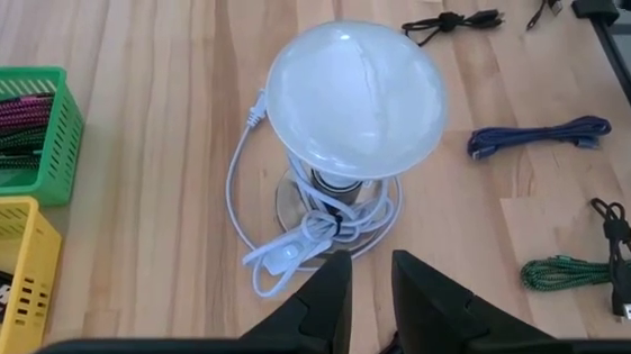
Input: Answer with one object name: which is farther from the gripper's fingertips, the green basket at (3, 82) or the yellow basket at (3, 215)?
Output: The green basket.
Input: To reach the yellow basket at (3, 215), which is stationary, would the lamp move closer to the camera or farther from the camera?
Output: Farther.
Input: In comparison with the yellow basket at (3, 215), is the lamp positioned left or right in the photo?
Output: Right.
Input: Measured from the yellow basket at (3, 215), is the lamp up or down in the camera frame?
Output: Up.
